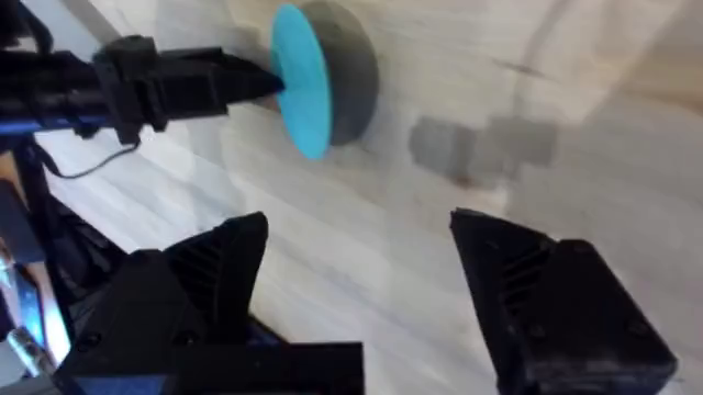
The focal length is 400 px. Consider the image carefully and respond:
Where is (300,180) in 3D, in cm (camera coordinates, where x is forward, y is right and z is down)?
(38.8, -5.4, -1.1)

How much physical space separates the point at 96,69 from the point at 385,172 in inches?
8.56

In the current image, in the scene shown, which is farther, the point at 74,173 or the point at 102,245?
the point at 102,245

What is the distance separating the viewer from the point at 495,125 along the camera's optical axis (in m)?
0.266

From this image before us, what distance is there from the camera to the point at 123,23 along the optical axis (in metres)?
0.461

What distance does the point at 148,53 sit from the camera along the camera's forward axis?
297 mm

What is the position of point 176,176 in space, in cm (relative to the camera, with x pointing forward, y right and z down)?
(51.4, -23.0, -2.0)

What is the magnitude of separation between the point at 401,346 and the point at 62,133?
25.57 inches

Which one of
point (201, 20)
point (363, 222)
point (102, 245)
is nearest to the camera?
point (363, 222)

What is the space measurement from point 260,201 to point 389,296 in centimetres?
17.0

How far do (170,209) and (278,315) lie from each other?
0.697 feet

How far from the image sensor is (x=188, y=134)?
0.466 metres

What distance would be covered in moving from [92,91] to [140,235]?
40.6 cm

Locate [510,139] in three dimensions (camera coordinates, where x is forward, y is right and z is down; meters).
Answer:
(0.264, 0.101, -0.034)

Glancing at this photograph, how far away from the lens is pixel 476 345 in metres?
0.338

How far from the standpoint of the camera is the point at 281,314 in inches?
19.26

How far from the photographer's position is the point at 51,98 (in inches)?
11.39

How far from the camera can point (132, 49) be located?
0.902 feet

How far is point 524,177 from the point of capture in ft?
0.876

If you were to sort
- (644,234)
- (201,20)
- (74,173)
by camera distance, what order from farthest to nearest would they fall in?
(74,173), (201,20), (644,234)

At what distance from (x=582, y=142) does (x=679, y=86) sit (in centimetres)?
5.2

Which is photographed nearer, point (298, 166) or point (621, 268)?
point (621, 268)

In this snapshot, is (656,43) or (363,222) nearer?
(656,43)
